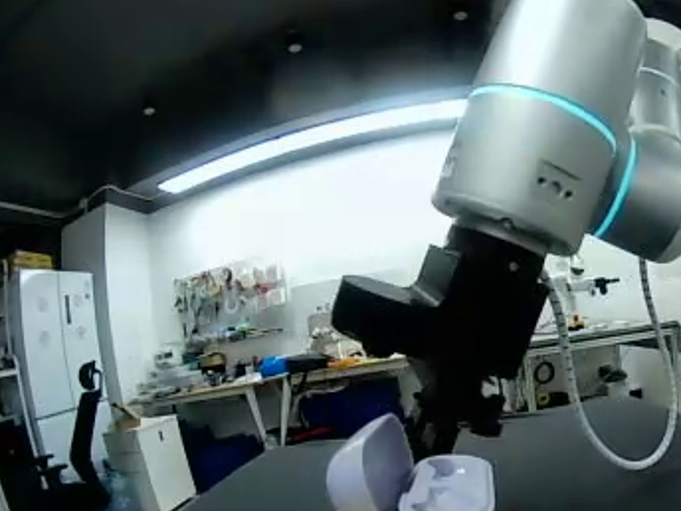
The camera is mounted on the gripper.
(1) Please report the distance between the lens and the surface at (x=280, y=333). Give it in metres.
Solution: Around 3.338 m.
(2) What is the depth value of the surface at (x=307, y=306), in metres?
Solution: Estimated at 3.317 m.
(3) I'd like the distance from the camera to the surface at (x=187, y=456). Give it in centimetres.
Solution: It's 274.7 cm away.
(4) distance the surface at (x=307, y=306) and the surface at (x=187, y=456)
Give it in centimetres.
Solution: About 150.4 cm, straight-line.
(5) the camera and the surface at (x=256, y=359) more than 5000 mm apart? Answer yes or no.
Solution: no
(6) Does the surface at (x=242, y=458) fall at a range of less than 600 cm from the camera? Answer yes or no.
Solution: yes
